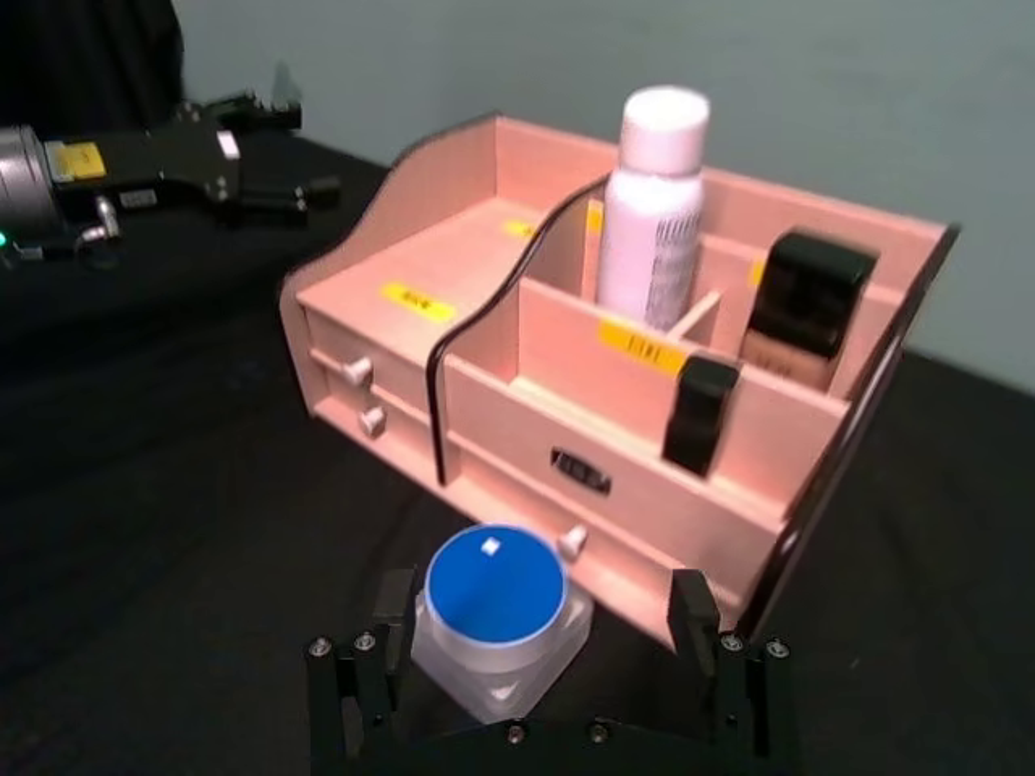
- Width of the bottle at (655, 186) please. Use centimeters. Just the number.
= 4.0
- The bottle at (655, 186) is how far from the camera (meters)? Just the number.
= 0.263
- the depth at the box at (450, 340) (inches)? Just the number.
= 11.5
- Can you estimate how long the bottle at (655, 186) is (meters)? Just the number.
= 0.100
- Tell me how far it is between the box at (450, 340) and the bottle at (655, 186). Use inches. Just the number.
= 4.4
